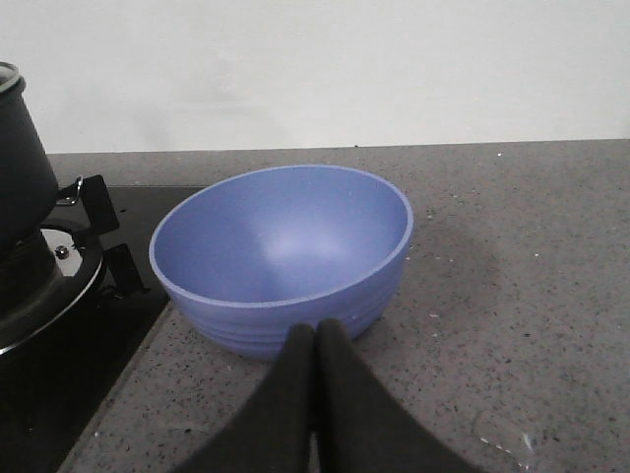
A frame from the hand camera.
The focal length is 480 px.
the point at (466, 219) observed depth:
15.4 in
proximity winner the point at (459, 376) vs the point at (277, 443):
the point at (277, 443)
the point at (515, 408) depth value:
9.5 in
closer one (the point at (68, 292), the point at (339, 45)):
the point at (68, 292)
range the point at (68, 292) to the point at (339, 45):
13.3 in
